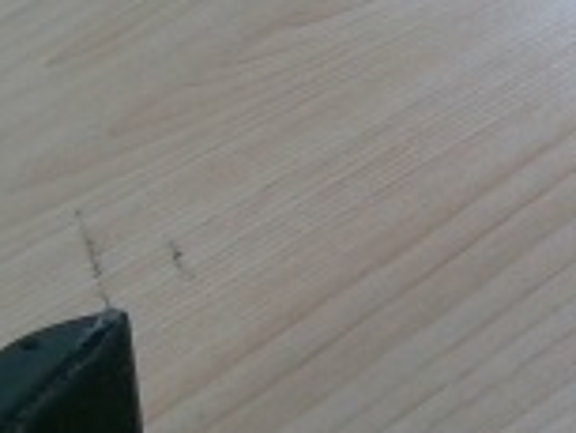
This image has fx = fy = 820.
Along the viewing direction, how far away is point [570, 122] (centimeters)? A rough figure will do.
20

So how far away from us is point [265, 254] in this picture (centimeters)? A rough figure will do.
21

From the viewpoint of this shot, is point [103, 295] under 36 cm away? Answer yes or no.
Yes

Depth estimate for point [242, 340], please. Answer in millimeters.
197

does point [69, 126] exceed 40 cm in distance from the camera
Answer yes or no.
No

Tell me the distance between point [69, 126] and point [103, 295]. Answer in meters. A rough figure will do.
0.08

